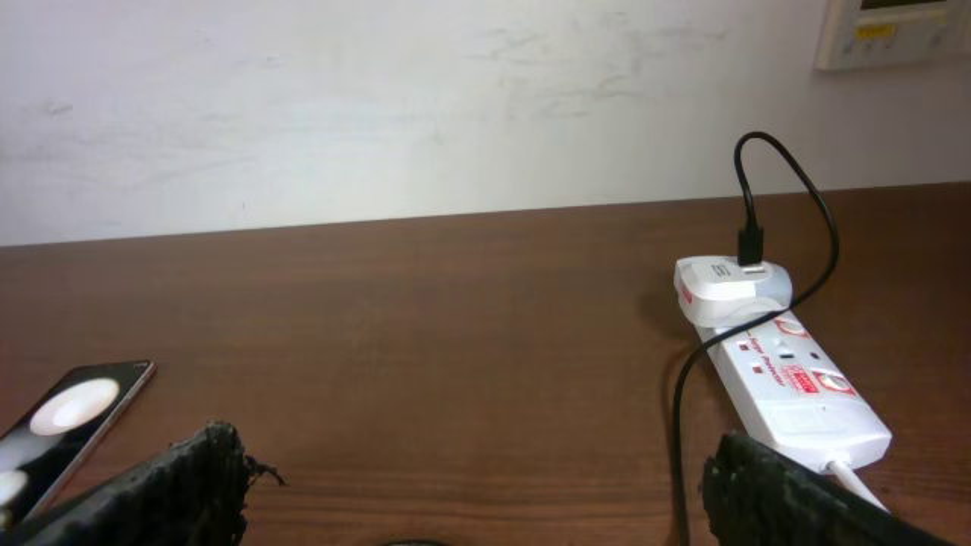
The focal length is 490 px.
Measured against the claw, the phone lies left.
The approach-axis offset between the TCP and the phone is 18.3 centimeters.
